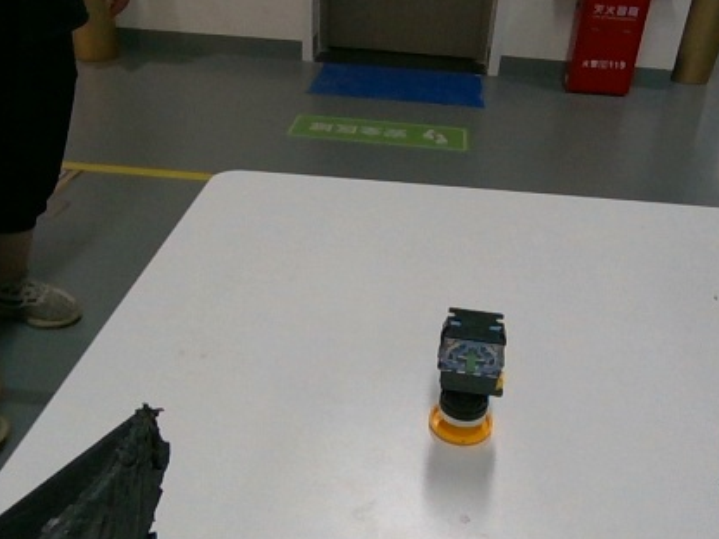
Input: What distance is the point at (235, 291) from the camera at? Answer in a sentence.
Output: From the viewpoint of this photo, the point at (235, 291) is 54.5 centimeters away.
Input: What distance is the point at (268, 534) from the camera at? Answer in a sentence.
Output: From the viewpoint of this photo, the point at (268, 534) is 33.6 centimeters away.
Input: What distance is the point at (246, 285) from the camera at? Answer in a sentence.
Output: From the viewpoint of this photo, the point at (246, 285) is 55.0 centimeters away.
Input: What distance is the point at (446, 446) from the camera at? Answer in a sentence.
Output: From the viewpoint of this photo, the point at (446, 446) is 39.4 centimeters away.
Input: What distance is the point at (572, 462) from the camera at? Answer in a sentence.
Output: From the viewpoint of this photo, the point at (572, 462) is 38.4 centimeters away.
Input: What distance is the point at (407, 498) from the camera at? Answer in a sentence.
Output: From the viewpoint of this photo, the point at (407, 498) is 35.9 centimeters away.
